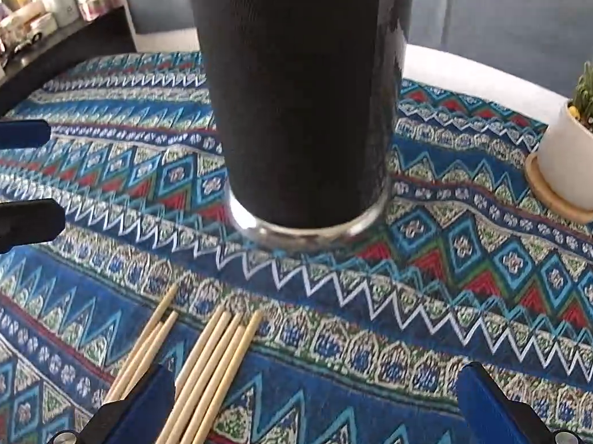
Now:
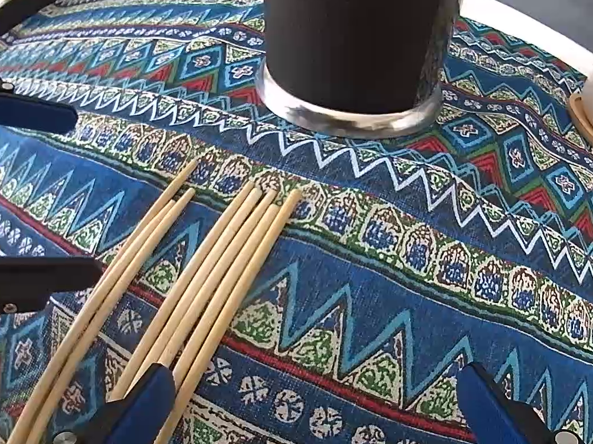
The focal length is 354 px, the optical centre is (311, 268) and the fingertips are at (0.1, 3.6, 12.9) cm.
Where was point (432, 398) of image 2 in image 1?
out of view
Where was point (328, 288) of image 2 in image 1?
[286, 394]
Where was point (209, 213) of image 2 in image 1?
[190, 333]
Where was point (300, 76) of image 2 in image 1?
[257, 196]
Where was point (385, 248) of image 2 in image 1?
[332, 357]
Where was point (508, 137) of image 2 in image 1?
[454, 228]
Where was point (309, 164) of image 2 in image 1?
[269, 286]
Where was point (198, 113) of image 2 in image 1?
[176, 235]
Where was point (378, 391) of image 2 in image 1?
out of view
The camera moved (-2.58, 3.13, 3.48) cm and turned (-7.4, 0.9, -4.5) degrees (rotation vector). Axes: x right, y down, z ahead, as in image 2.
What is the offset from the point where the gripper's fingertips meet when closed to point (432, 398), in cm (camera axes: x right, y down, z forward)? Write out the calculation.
Same point in image 1: out of view, so can't triangulate
Estimated depth ≈ 12.1 cm
Right of the camera ≈ 4.5 cm
Down from the camera ≈ 4.9 cm
From the fingertips = (right, down, depth) − fingertips = (4.5, 4.9, 12.1) − (0.1, 3.6, 12.9) = (4.4, 1.3, -0.8) cm
If I closed now, would that point be between the fingertips? maybe
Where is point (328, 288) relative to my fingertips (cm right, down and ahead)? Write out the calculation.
Same point in image 1: (286, 394)
Lens distortion: small
Without the rotation = (286, 394) rotated by (7.4, -0.9, 4.5) degrees = (274, 342)
Parallax in x = 274 − 328 = -54 px
Pixels from centre = 274 − 311 = -37 px
Depth = (focal length × move right − pixels from centre × move ahead) ÷ parallax = (354 × (-2.58) − (-37) × 3.48) ÷ (-54) = (-913.32 − (-128.76)) ÷ (-54) = -784.56 ÷ (-54) = 14.5 cm
Right of the camera = (x − centre x) × depth ÷ focal length = (328 − 311) × 14.5 ÷ 354 = 0.7 cm
Down from the camera = (y − centre y) × depth ÷ focal length = (288 − 268) × 14.5 ÷ 354 = 0.8 cm
From the fingertips = (right, down, depth) − fingertips = (0.7, 0.8, 14.5) − (0.1, 3.6, 12.9) = (0.6, -2.8, 1.6) cm
If I closed now, would that point be between the fingertips? no
